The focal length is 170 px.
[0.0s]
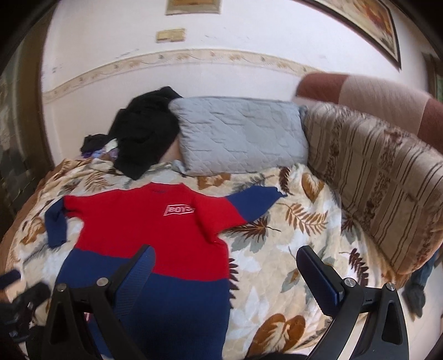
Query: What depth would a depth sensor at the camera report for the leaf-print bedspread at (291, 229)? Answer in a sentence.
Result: The depth is 0.432 m.
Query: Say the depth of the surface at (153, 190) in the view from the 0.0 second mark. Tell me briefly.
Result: Somewhere near 0.533 m.
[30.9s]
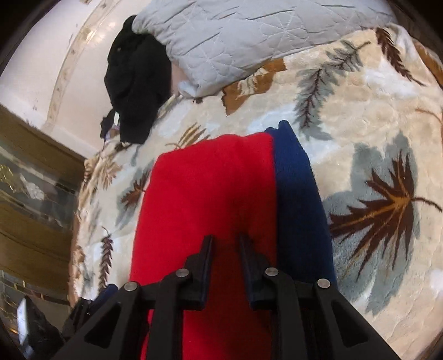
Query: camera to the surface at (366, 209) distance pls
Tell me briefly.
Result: Roughly 0.100 m.
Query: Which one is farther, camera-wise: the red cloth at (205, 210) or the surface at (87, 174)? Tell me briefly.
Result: Probably the surface at (87, 174).
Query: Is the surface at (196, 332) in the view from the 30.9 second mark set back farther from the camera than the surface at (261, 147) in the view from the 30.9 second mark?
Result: No.
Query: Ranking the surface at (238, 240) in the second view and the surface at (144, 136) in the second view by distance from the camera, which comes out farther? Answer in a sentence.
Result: The surface at (144, 136) in the second view is further.
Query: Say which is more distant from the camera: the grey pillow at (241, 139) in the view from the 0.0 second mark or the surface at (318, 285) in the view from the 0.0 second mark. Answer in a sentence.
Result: The grey pillow at (241, 139) in the view from the 0.0 second mark is farther.
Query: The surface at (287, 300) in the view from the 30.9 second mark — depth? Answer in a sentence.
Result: The depth is 0.059 m.
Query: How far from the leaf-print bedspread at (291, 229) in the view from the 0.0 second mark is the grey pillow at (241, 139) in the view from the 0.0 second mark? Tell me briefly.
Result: About 0.390 m apart.
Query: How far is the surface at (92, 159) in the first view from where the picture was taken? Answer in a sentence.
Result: Its depth is about 0.636 m.
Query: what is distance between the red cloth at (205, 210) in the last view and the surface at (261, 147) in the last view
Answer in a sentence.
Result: That's roughly 0.070 m.
